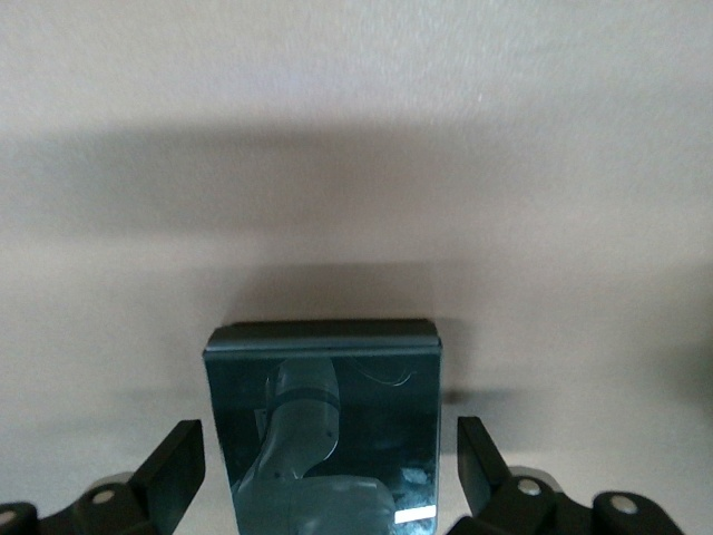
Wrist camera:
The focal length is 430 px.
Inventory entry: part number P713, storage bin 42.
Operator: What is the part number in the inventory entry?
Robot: P713
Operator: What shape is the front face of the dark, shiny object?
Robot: Its visible front face is roughly rectangular.
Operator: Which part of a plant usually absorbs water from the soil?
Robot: The roots usually absorb water from the soil.
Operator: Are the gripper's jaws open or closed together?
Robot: Open
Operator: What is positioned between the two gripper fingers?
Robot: A dark, glossy slab-like object
Operator: Work out which of point (x=240, y=61) and point (x=7, y=362) is closer to the camera.
Robot: Point (x=240, y=61).
Operator: Looking at this photo, would you say point (x=242, y=426) is nearer to the camera than point (x=523, y=20)? Answer yes or no.
Robot: No.
Operator: Looking at this photo, what's the depth of the black glossy phone located at (x=323, y=435)?
Robot: About 13.0 cm.
